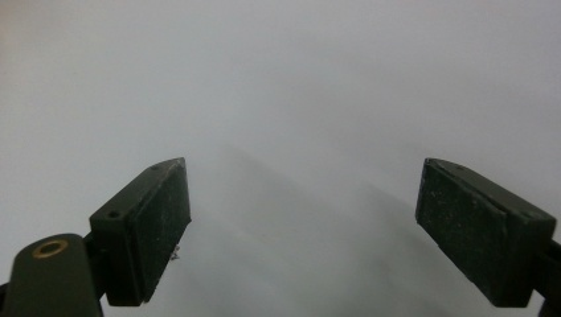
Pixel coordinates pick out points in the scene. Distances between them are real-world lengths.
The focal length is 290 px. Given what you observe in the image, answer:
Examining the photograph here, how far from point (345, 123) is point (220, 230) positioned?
70 mm

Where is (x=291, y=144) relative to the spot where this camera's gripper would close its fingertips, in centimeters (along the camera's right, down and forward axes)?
(-0.4, -1.2, 1.4)

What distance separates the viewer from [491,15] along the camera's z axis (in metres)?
0.141

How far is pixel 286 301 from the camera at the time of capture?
0.103m

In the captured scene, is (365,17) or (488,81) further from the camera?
(365,17)

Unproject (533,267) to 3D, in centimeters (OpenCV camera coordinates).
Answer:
(5.4, 2.3, 6.1)

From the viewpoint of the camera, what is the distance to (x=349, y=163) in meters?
0.120

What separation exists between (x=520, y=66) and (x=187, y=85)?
0.156 meters

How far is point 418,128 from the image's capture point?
0.122 m

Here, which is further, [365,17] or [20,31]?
[20,31]

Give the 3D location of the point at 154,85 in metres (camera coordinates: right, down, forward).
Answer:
(-0.065, -0.038, 0.149)

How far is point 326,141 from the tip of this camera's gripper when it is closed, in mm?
22

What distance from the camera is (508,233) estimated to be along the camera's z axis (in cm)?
6.1

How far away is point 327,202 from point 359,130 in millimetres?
35

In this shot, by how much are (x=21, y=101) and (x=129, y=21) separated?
2.87 inches

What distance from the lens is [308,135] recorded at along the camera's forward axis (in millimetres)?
127

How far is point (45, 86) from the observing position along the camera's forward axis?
0.157 m

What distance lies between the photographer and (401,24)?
0.145 m

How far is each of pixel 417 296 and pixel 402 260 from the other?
0.040 ft

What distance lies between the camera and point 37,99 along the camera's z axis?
155mm

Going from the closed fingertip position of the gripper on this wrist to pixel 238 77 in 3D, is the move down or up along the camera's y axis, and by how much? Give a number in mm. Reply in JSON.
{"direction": "up", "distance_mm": 47}

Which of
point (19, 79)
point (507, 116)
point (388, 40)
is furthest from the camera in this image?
point (19, 79)

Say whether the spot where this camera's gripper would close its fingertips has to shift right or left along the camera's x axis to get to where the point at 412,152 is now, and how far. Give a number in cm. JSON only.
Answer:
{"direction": "right", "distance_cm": 4.6}

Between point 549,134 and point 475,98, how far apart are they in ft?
0.098

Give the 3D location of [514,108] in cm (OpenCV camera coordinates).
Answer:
(9.9, -2.1, 12.1)

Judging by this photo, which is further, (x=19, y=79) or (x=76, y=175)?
(x=19, y=79)

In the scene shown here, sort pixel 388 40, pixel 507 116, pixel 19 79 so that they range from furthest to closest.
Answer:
pixel 19 79 → pixel 388 40 → pixel 507 116
